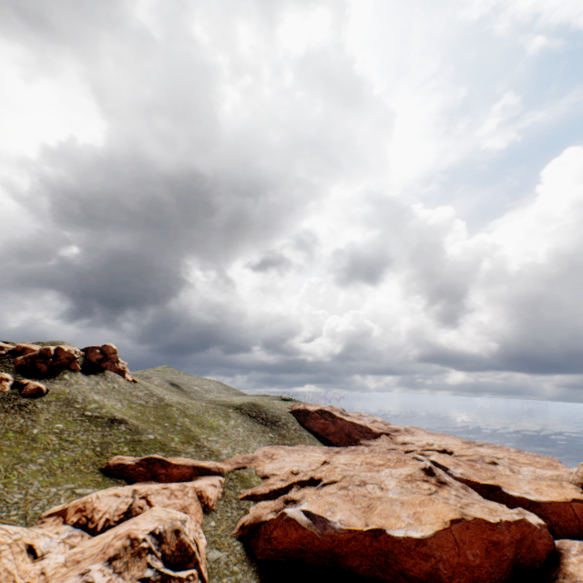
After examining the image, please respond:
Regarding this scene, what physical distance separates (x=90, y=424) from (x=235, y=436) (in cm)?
2776

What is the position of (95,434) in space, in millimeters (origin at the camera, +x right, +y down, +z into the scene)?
(-33440, 24440, 49656)

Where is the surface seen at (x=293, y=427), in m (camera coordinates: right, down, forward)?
(0.60, 35.74, 76.50)

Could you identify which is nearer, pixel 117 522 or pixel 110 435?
pixel 117 522

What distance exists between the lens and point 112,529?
31.0 metres

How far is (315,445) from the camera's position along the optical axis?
70750mm

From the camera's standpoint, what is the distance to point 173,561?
1069 inches

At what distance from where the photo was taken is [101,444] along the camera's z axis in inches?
1884

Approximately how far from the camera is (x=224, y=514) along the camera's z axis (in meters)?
40.0

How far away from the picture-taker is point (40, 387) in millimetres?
54375

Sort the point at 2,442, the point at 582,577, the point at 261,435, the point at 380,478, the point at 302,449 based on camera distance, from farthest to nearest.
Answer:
1. the point at 261,435
2. the point at 302,449
3. the point at 380,478
4. the point at 2,442
5. the point at 582,577

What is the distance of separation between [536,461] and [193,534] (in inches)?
3465

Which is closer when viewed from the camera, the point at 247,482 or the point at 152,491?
the point at 152,491

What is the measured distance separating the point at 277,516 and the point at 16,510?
28392 mm

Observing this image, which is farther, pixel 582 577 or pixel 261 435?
pixel 261 435

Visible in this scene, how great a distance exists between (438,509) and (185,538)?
30437 millimetres

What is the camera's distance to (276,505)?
125 feet

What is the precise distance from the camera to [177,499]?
37812 millimetres

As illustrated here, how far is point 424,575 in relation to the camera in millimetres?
32375

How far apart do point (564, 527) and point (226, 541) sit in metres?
53.8

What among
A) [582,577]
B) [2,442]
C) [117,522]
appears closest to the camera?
[117,522]

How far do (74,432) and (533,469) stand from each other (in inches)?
3907

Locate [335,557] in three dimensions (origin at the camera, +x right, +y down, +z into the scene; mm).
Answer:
(5191, 31200, 34250)
